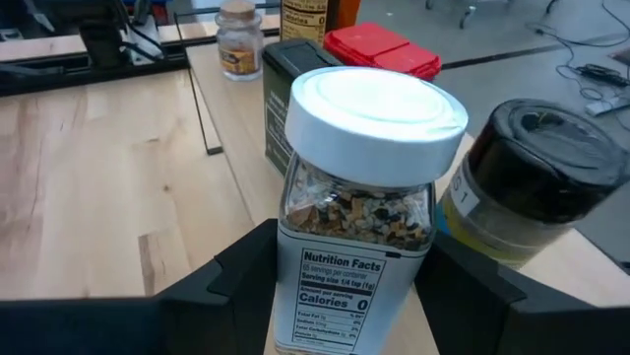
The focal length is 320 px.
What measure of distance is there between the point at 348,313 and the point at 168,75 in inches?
22.58

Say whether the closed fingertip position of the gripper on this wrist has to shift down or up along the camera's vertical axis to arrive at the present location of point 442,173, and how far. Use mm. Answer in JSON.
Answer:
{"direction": "up", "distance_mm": 20}

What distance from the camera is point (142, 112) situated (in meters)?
0.483

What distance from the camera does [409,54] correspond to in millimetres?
187

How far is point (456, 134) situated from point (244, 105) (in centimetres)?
23.2

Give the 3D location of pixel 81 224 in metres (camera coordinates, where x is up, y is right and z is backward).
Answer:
(-0.049, -0.261, -0.350)

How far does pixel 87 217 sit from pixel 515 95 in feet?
7.651

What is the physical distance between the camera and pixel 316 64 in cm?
16.8

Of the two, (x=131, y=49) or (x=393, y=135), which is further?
(x=131, y=49)

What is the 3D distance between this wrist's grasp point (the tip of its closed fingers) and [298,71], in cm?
9.3

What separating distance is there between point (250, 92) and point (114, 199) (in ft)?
0.737

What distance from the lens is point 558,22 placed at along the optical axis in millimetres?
2902

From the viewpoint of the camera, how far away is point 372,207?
0.080 m

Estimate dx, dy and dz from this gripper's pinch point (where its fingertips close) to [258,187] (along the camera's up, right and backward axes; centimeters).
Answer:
(1.3, -5.0, -10.6)

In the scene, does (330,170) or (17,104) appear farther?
(17,104)

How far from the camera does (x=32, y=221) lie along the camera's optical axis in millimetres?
348

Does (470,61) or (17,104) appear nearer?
(17,104)

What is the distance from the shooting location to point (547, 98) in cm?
203.2

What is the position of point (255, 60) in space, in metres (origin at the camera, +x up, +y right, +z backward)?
(0.109, -0.056, -0.291)

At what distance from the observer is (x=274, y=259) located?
9.0 cm

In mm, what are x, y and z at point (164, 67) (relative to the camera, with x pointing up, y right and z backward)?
(198, -267, -557)

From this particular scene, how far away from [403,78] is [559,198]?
62mm

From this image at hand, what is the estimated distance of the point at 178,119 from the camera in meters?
0.480

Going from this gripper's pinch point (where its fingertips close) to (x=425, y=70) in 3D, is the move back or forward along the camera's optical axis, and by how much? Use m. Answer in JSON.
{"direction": "forward", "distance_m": 0.071}

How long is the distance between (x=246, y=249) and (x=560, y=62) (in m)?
3.097

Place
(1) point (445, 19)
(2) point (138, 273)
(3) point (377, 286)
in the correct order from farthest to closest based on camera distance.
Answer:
(1) point (445, 19) → (2) point (138, 273) → (3) point (377, 286)

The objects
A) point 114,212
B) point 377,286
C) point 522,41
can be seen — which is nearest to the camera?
point 377,286
